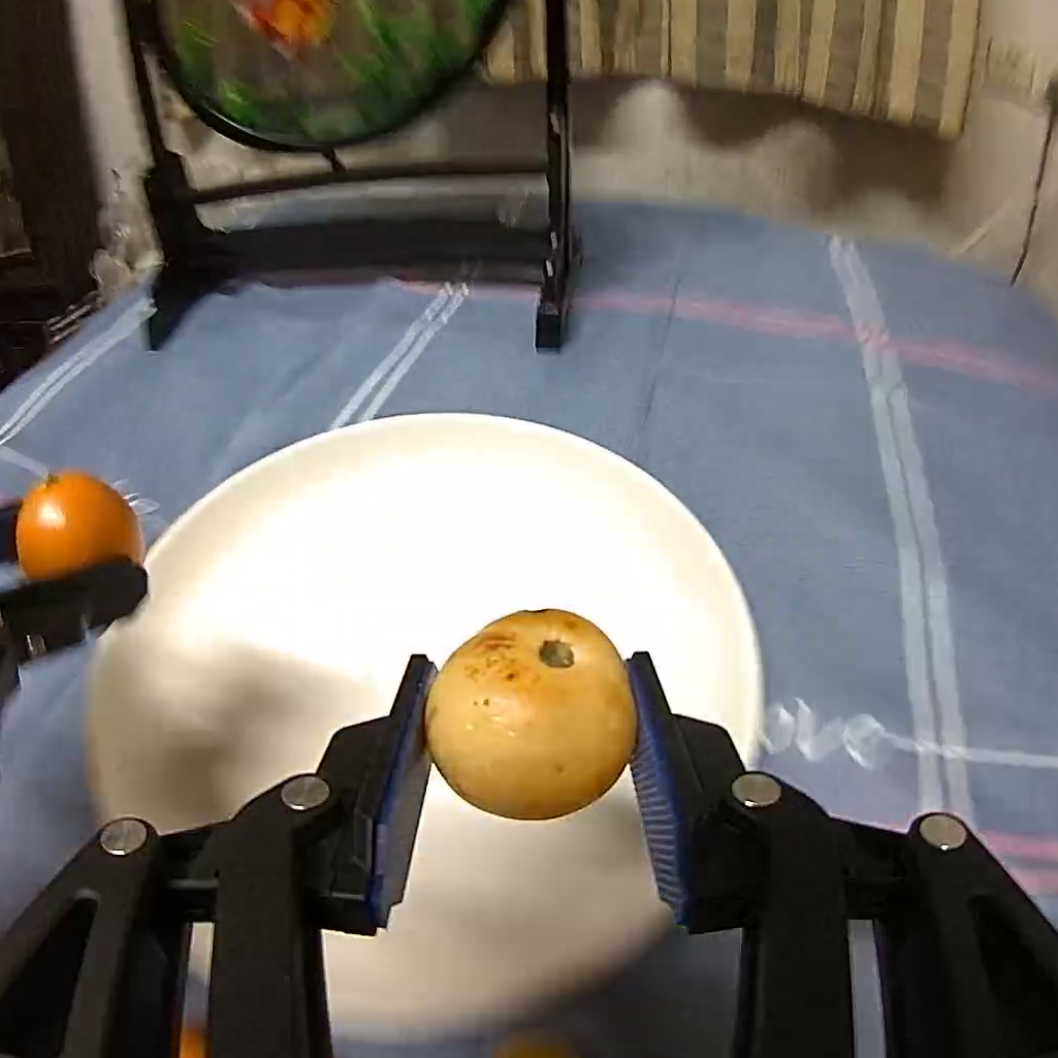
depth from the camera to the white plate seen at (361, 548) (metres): 0.28
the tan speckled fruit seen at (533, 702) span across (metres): 0.03
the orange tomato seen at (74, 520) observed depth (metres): 0.13
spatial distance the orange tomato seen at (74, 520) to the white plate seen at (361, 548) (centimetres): 15
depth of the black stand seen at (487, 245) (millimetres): 433
